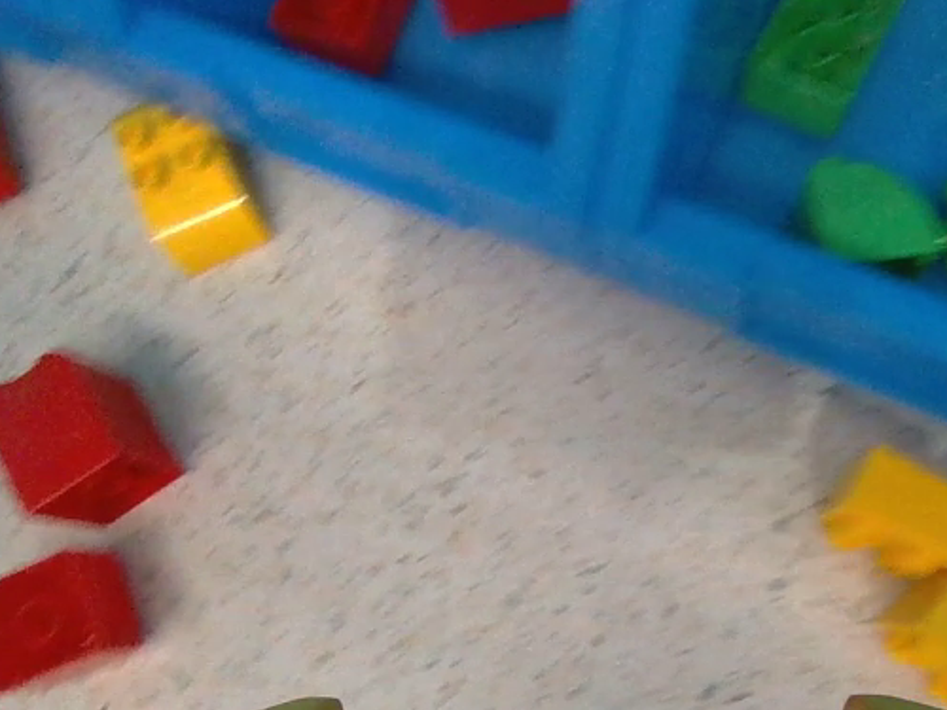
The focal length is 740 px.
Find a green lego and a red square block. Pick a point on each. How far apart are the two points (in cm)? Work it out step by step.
Green lego: pixel (862, 211), depth ≈ 19.8 cm
Red square block: pixel (82, 453), depth ≈ 20.6 cm
Difference in the image plane ≈ 22.5 cm
Depth difference = 20.6 - 19.8 = 0.8 cm
Distance = √(difference in the image plane² + depth difference²) = √(22.5² + 0.8²) = 22.5 cm
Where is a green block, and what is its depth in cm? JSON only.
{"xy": [811, 59], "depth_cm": 22.0}
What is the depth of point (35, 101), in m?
0.266
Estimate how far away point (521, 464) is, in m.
0.228
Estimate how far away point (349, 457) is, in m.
0.233
